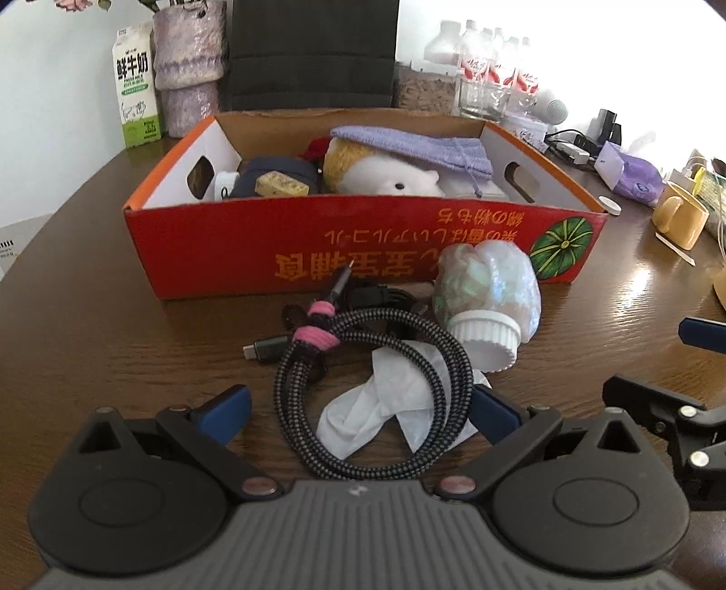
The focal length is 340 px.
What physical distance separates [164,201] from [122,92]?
452 mm

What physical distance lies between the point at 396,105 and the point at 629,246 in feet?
1.348

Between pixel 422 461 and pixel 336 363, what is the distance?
75 mm

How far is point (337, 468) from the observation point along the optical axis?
0.129m

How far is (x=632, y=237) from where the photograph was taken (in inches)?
13.25

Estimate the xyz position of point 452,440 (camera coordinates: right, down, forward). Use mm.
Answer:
(39, 58, 131)

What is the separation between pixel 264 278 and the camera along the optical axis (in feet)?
0.662

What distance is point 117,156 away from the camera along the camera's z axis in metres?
0.435

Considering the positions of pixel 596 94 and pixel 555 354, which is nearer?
pixel 555 354

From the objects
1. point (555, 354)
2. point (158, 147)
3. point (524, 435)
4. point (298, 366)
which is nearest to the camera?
point (524, 435)

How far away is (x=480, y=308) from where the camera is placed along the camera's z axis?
0.160 metres

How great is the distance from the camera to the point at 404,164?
10.08 inches

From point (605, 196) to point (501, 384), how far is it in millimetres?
467

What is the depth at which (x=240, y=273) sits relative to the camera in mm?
196

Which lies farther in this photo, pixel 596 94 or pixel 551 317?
pixel 596 94

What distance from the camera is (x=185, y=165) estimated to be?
0.754 ft

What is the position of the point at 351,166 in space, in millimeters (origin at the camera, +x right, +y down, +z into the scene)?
(-7, -112, 263)

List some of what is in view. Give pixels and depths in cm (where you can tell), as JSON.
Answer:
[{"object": "purple knit pouch", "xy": [418, 140], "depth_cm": 30.7}, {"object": "crumpled white tissue", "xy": [381, 408], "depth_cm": 15.5}, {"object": "white cap", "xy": [485, 342], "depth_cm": 15.3}, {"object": "white plush toy", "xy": [389, 177], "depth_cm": 24.6}, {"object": "red cardboard box", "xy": [282, 245], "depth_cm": 18.5}, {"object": "coiled braided cable", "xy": [363, 363]}]
